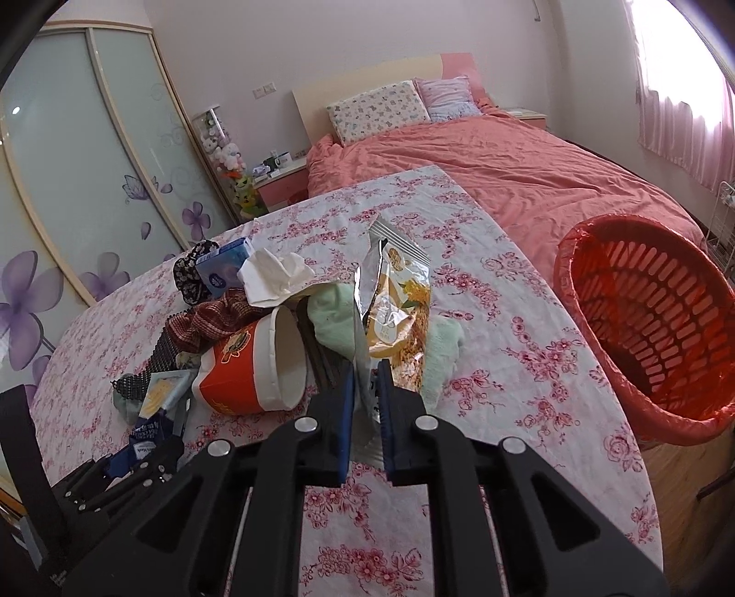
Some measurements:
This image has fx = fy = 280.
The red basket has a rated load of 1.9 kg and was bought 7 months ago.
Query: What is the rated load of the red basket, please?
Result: 1.9 kg
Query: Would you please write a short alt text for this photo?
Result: A black gripper reaches over a cluttered, floral-covered surface in a bedroom with a pink bed.
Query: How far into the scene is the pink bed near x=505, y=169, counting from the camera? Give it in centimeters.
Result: 95.0 centimeters
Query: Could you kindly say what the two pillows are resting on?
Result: The pink bed
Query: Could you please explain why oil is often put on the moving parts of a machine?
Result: Oil reduces friction and wear between the parts as they move.
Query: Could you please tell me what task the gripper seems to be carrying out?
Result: Picking up clutter
